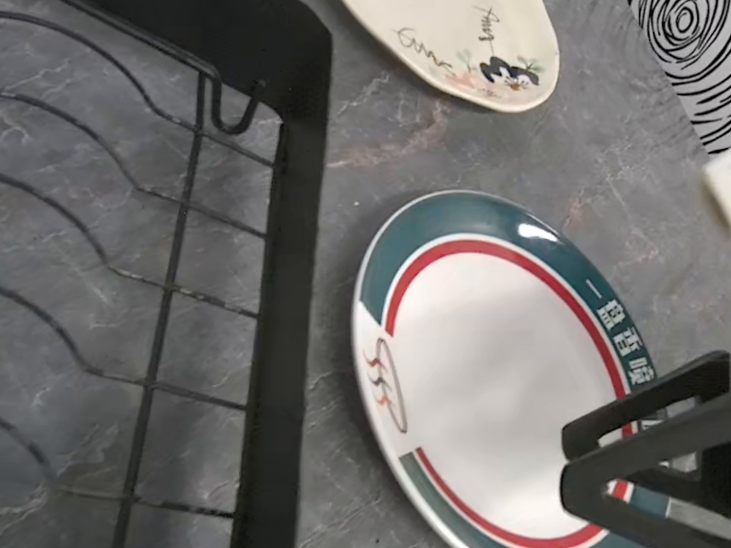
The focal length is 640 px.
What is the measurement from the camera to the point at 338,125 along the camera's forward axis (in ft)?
1.176

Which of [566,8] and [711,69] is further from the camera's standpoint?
[711,69]

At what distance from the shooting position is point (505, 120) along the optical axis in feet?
1.440

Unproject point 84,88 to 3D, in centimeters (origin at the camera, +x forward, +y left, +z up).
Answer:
(28.8, 10.7, 6.4)

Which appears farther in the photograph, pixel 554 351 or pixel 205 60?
pixel 554 351

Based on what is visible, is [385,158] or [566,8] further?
[566,8]

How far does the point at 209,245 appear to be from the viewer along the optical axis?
0.919 feet

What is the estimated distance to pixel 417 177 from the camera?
1.213 feet

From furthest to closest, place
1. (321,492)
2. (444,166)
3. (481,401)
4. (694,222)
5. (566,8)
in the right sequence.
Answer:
(566,8) > (694,222) > (444,166) > (481,401) > (321,492)

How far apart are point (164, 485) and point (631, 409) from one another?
0.181 meters

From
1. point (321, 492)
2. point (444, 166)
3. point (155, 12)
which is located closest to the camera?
point (321, 492)

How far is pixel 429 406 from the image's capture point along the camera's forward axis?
0.938ft

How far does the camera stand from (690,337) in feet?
1.412

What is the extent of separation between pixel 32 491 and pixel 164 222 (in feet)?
0.356

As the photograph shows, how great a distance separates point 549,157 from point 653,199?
4.48 inches

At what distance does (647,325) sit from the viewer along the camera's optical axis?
1.349 ft

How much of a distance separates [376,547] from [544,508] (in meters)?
0.091

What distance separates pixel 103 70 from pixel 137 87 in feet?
0.102

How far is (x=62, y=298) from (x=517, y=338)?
21.3cm

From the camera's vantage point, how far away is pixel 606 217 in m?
0.449

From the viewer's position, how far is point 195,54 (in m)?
0.289

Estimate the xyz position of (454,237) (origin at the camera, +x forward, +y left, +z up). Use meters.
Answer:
(0.341, -0.049, 0.016)

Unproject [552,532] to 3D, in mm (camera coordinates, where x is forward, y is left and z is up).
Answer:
(279, -88, -114)
